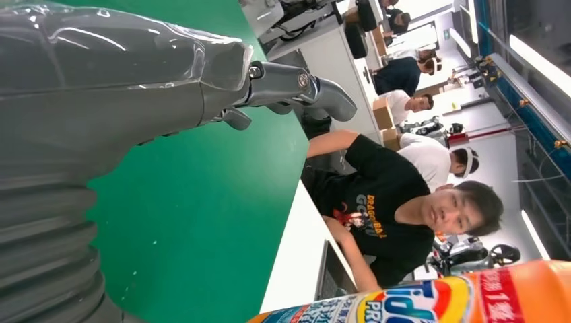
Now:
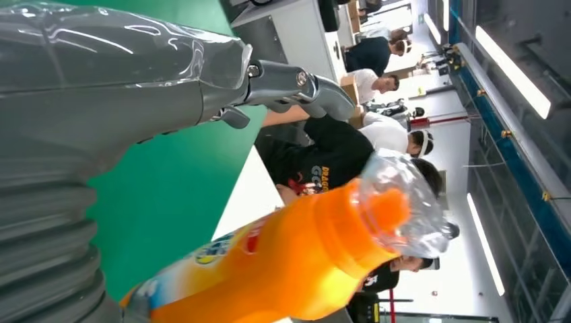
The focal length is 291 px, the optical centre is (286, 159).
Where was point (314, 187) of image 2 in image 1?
[360, 216]
